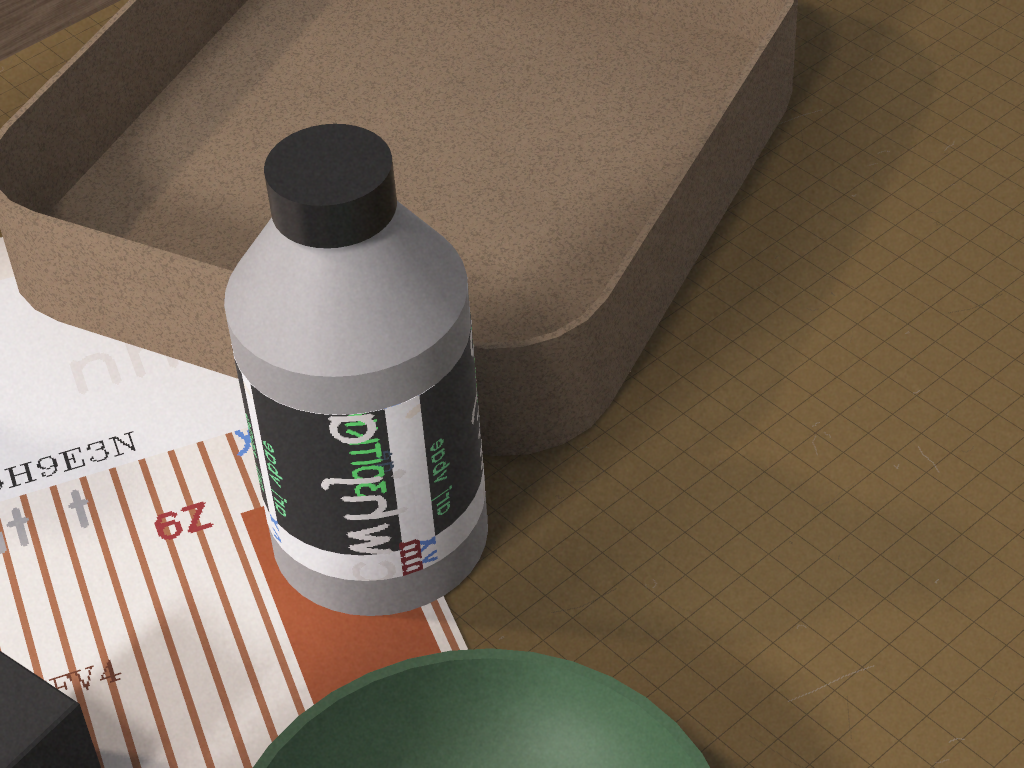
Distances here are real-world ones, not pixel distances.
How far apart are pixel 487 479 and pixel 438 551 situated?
1.93 inches

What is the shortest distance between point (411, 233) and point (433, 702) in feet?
0.380

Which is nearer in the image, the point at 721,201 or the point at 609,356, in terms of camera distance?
the point at 609,356

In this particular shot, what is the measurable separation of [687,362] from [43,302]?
20.0 centimetres

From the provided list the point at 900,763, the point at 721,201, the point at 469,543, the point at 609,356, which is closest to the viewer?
the point at 900,763

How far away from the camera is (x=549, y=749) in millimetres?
502

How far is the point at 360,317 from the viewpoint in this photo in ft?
1.577

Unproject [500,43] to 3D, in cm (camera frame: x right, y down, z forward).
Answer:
(-0.4, -12.0, 72.2)

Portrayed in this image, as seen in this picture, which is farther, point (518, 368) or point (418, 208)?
point (418, 208)

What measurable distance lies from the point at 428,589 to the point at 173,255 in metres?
0.127

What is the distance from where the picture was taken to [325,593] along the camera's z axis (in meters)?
0.546

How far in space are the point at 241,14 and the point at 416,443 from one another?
28.8 centimetres

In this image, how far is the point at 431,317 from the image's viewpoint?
0.489 meters

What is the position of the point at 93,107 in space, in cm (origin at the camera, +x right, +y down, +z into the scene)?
(-13.8, -9.1, 67.5)

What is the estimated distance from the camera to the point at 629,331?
596 mm

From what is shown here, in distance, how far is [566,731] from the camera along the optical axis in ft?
1.645

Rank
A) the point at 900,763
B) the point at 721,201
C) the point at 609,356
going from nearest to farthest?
the point at 900,763
the point at 609,356
the point at 721,201

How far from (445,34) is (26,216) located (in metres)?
0.187

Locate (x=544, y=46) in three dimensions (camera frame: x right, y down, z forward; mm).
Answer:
(11, -119, 719)

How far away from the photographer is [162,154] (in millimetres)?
687

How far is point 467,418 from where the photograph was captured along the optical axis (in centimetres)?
52.1

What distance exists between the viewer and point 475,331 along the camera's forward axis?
619 mm
